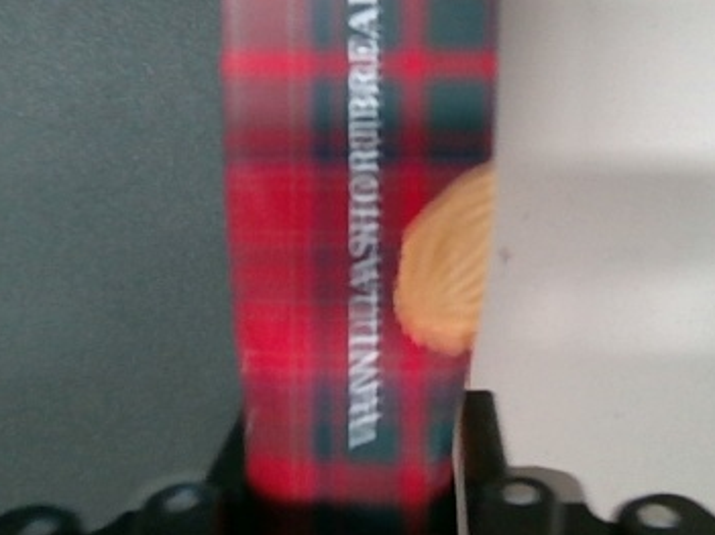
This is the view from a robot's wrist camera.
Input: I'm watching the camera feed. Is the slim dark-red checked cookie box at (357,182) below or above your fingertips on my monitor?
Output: above
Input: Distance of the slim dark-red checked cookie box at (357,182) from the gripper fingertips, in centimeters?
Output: 7.2
